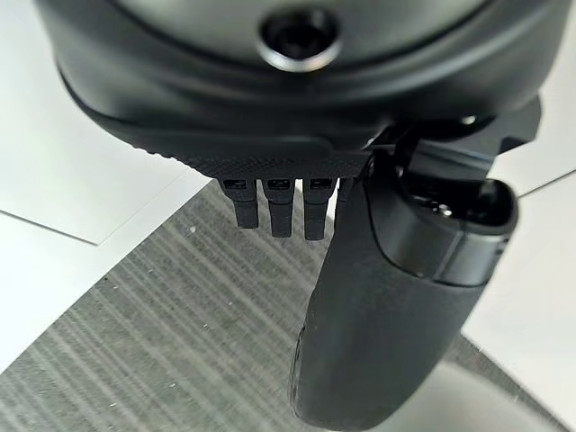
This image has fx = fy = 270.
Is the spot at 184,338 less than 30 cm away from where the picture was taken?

no

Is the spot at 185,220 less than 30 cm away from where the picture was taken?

no

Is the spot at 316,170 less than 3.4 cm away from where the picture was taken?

no

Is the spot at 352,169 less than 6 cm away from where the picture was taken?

no

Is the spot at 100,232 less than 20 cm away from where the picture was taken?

no

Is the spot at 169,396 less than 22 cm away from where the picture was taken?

no

